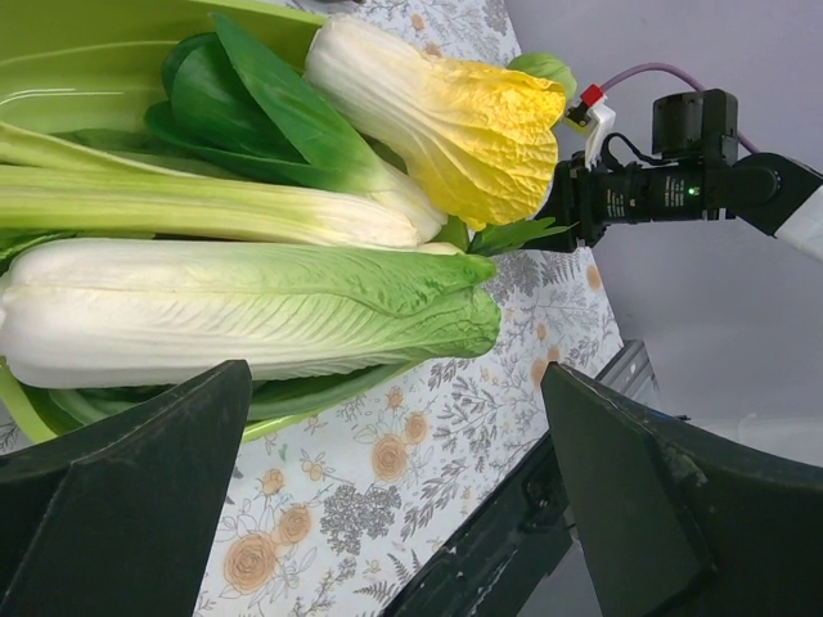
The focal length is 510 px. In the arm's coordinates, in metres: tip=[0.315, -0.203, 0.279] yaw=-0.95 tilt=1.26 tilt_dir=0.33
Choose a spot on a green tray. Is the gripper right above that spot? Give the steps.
Green tray: pixel (81, 61)
Spot straight below the gripper: (145, 416)
Offset right in the picture ≈ -0.076 m
Offset up in the picture ≈ 0.219 m
Picture right, in the arm's axes = (cos(yaw), sin(yaw)) = (cos(-0.95), sin(-0.95)) = (0.582, -0.813)
Picture up, in the arm's axes = (-sin(yaw), cos(yaw)) = (0.813, 0.582)
Move = offset right · picture right + offset up · picture up = -0.076 · (0.582, -0.813) + 0.219 · (0.813, 0.582) = (0.134, 0.189) m
New position = tip + move = (0.315, -0.203) + (0.134, 0.189) = (0.449, -0.014) m
Distance to move = √(0.134² + 0.189²) = 0.232 m
Lined up (within 0.02 m)? 0.232 ≥ 0.02, so no
